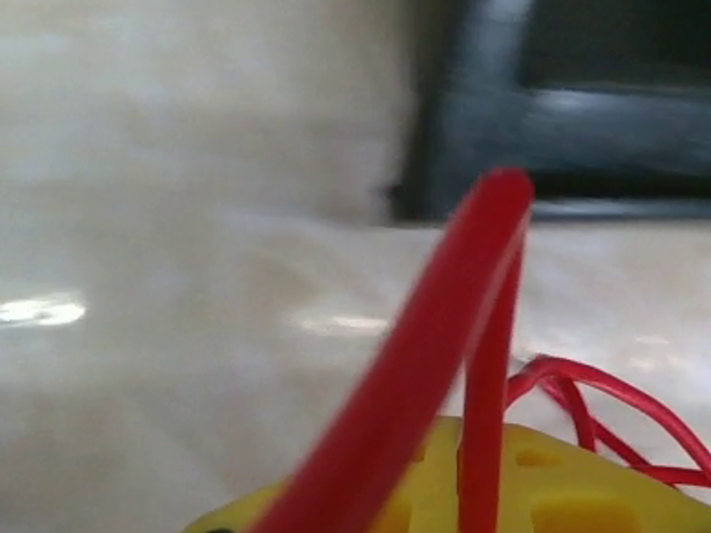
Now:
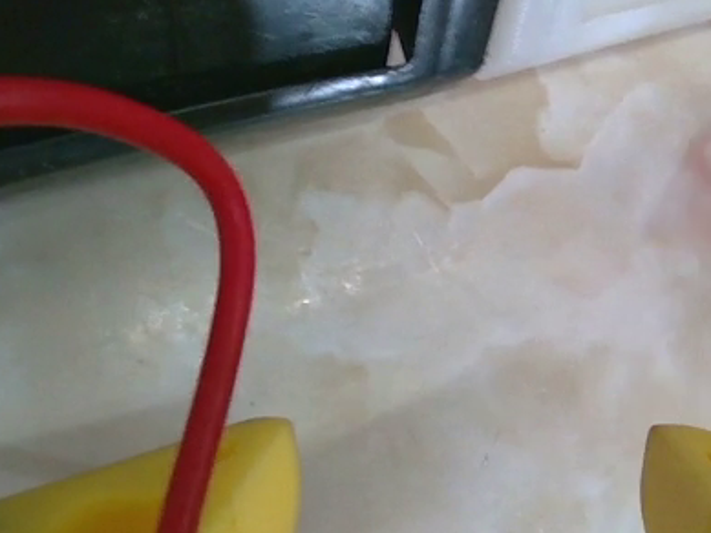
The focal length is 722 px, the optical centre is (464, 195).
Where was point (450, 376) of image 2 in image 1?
out of view
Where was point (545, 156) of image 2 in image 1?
out of view
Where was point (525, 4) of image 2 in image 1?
out of view
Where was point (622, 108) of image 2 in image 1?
out of view
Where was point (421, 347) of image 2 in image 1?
out of view
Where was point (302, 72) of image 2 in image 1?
out of view
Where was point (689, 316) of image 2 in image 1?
out of view
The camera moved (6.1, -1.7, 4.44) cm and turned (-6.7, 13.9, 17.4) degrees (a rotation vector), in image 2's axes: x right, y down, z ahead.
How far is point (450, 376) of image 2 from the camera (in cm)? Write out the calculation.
Match in image 1: out of view, so can't triangulate
Estimated depth ≈ 13.4 cm
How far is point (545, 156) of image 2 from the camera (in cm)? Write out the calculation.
Match in image 1: out of view, so can't triangulate
Estimated depth ≈ 15.4 cm
